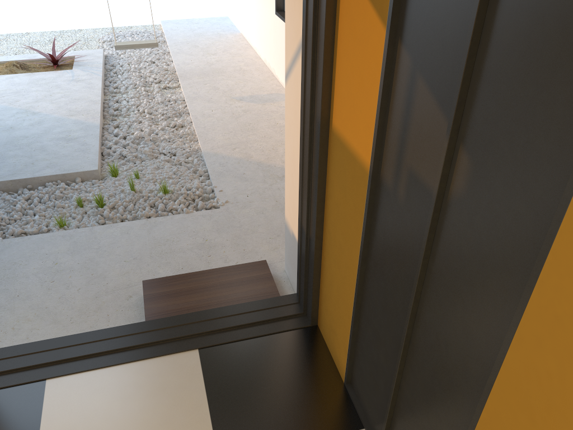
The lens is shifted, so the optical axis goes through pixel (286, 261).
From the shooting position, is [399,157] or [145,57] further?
[145,57]

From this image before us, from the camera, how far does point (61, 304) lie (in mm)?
2723

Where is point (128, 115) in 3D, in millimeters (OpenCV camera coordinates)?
(-1572, -1457, 4929)

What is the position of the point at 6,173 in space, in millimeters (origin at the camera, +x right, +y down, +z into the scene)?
(-2128, -667, 3754)

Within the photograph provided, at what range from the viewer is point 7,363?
2210mm

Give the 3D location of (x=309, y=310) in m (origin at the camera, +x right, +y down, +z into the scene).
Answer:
(0.11, 0.23, 2.38)

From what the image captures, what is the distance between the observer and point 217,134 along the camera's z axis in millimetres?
4468

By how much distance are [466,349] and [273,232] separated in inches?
86.0

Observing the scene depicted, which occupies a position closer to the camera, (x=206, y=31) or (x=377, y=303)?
(x=377, y=303)

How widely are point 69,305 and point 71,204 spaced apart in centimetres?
112

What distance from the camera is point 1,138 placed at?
4.25 meters

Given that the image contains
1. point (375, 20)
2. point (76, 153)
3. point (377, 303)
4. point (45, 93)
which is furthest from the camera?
point (45, 93)

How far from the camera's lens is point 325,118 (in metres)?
1.76

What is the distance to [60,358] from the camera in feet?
7.32

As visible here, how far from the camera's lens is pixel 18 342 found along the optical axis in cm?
250

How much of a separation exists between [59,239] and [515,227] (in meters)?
2.95

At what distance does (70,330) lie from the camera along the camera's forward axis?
257 cm

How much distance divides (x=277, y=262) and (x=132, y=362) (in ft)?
3.62

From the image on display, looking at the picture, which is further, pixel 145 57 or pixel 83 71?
pixel 145 57

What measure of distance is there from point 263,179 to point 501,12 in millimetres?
2999

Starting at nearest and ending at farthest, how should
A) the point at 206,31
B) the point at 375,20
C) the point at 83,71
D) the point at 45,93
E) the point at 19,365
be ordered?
the point at 375,20, the point at 19,365, the point at 45,93, the point at 83,71, the point at 206,31

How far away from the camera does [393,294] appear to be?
1535 mm

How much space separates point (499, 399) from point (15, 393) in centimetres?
194
